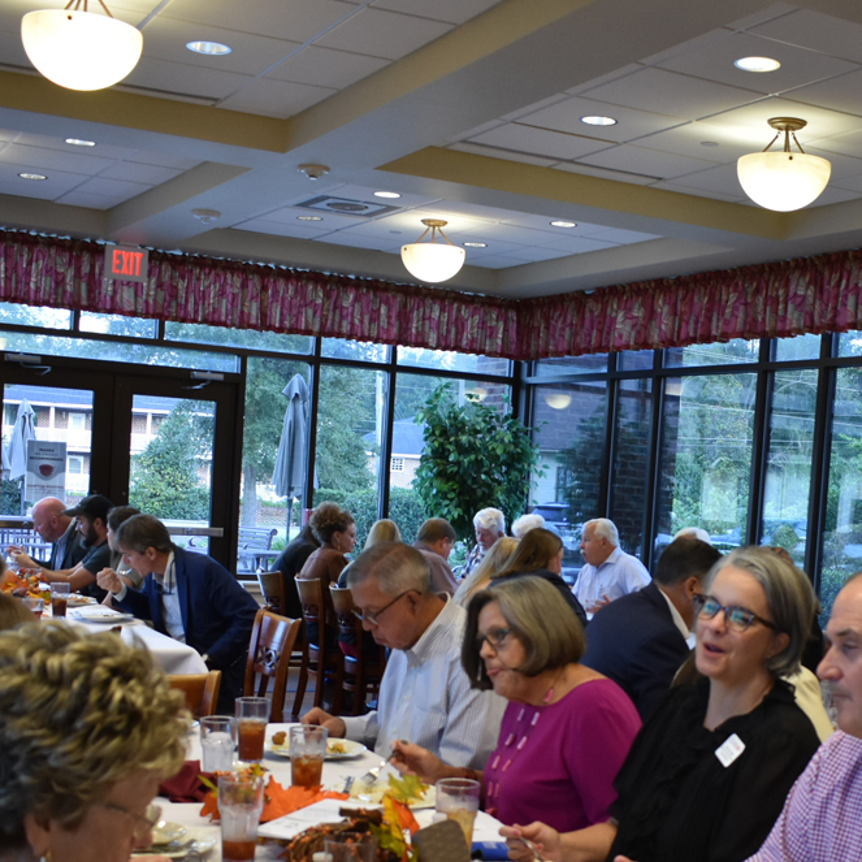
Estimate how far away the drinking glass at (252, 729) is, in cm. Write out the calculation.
Edge pixels: (254, 695), (248, 763)
Actual span ≈ 16.9 cm
Span in pixels = √((254 - 248)² + (763 - 695)²) = 68 px
Focal length ≈ 1380 px
Depth = focal length × actual span / span in pixels = 1380 × 16.9 / 68 = 343.0 cm
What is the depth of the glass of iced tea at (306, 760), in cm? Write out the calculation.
Edge pixels: (308, 723), (306, 788)
Actual span ≈ 14.9 cm
Span in pixels = √((308 - 306)² + (788 - 723)²) = 65 px
Depth = focal length × actual span / span in pixels = 1380 × 14.9 / 65 = 316.3 cm
